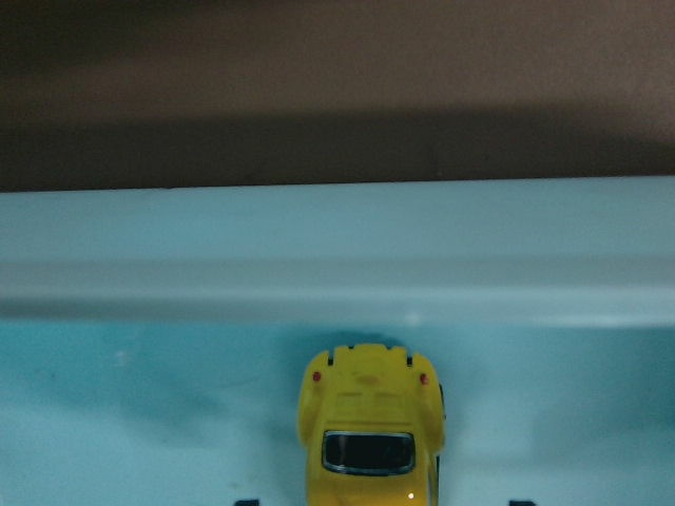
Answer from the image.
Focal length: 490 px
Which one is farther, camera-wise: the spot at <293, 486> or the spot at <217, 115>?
The spot at <293, 486>
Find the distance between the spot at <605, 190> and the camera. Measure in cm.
11.6 centimeters
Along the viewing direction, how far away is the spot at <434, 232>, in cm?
7.8 centimeters
